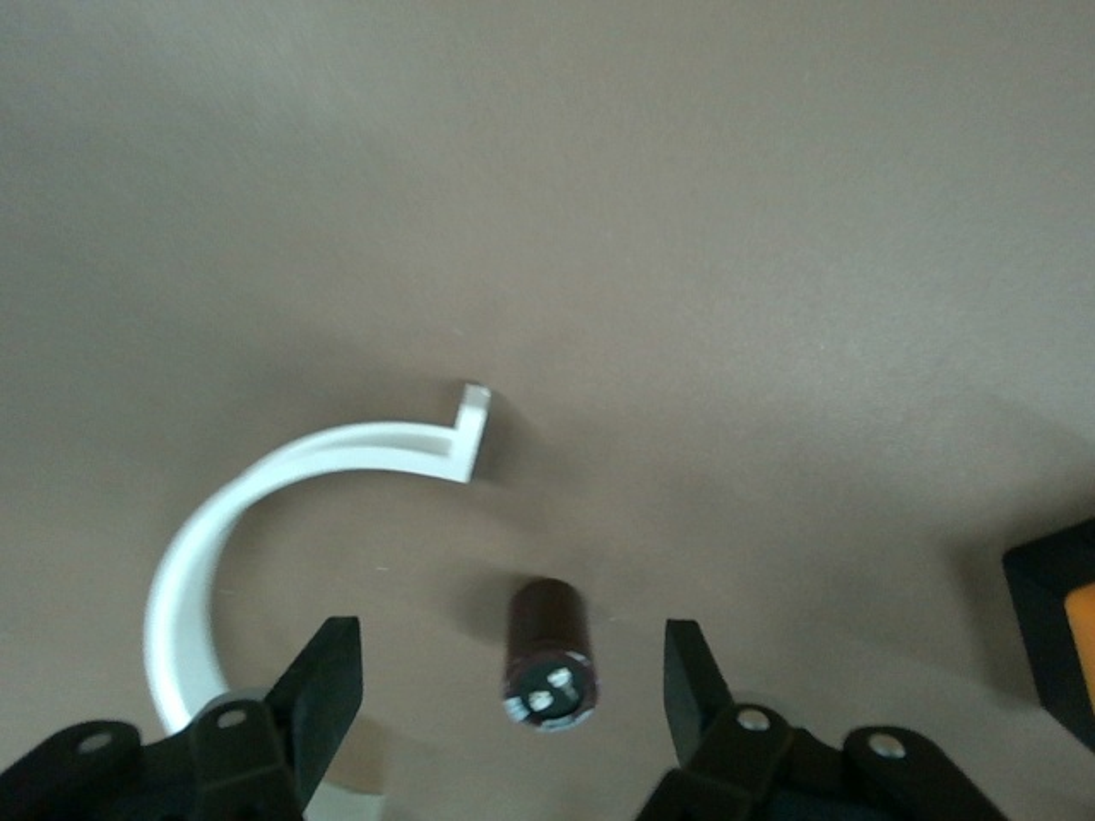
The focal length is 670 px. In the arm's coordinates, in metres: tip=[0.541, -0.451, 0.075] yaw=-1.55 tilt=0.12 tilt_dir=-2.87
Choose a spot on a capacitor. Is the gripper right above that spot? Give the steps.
Capacitor: pixel (548, 654)
Spot straight below the gripper: (517, 546)
Offset right in the picture: about 0.010 m
Offset up in the picture: about -0.017 m
Picture right, in the arm's axes = (cos(yaw), sin(yaw)) = (cos(-1.55), sin(-1.55)) = (0.021, -1.000)
Picture up, in the arm's axes = (-sin(yaw), cos(yaw)) = (1.000, 0.021)
Move = offset right * picture right + offset up * picture up = 0.010 * (0.021, -1.000) + (-0.017) * (1.000, 0.021) = (-0.017, -0.010) m
New position = tip + move = (0.541, -0.451) + (-0.017, -0.010) = (0.524, -0.461) m
Distance to move = sqrt((-0.017)^2 + (-0.010)^2) = 0.01972 m
Lined up (within 0.02 m)? 0.01972 < 0.02, so yes
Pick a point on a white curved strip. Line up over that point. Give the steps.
White curved strip: pixel (213, 519)
Spot straight below the gripper: (517, 546)
Offset right in the picture: about -0.097 m
Offset up in the picture: about 0.022 m
Picture right, in the arm's axes = (cos(yaw), sin(yaw)) = (cos(-1.55), sin(-1.55)) = (0.021, -1.000)
Picture up, in the arm's axes = (-sin(yaw), cos(yaw)) = (1.000, 0.021)
Move = offset right * picture right + offset up * picture up = -0.097 * (0.021, -1.000) + 0.022 * (1.000, 0.021) = (0.020, 0.097) m
New position = tip + move = (0.541, -0.451) + (0.020, 0.097) = (0.561, -0.354) m
Distance to move = sqrt(0.020^2 + 0.097^2) = 0.099 m
Lined up before the move (within 0.02 m)? 0.099 >= 0.02, so no
